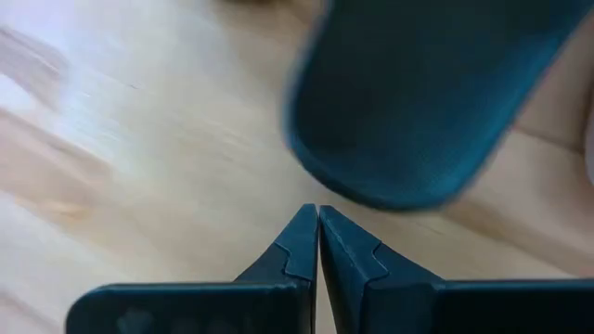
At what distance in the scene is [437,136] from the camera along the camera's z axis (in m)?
0.110

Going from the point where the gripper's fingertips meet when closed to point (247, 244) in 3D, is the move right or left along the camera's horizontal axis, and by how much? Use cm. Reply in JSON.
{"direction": "left", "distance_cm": 3.2}

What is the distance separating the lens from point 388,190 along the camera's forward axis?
0.358 ft

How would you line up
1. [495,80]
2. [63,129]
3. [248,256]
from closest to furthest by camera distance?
[495,80] → [248,256] → [63,129]

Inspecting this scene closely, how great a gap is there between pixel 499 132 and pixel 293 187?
0.267ft

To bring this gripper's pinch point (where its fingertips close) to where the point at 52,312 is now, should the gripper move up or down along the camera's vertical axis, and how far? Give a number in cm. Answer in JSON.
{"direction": "down", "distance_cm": 5.6}

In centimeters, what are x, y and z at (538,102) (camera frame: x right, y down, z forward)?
(9.4, -2.5, 11.5)

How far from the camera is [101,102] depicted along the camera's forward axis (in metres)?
0.154

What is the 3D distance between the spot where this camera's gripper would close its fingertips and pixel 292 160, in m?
0.034

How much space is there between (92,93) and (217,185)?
8.6cm

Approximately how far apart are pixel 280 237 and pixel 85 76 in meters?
0.148

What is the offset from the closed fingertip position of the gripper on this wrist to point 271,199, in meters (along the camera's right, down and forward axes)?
(-0.021, -0.004, 0.024)

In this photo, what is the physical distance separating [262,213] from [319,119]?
0.049 m

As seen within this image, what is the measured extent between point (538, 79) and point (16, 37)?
0.833 feet

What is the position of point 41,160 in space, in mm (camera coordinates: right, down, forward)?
(-136, -3, 159)

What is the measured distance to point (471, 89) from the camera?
0.357ft

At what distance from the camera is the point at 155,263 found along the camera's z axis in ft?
0.469

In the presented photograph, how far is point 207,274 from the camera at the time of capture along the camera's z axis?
5.42 inches

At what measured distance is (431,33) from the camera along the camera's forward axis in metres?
0.112

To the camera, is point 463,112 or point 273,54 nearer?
point 463,112

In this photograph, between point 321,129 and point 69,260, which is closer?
point 321,129

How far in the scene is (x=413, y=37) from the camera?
0.113 metres

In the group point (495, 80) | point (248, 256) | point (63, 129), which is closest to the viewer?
point (495, 80)

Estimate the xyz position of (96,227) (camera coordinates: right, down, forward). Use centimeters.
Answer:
(-10.0, 3.1, 15.0)

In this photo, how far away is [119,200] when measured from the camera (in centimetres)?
14.9

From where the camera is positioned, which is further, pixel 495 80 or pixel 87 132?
pixel 87 132

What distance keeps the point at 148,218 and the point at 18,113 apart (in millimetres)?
99
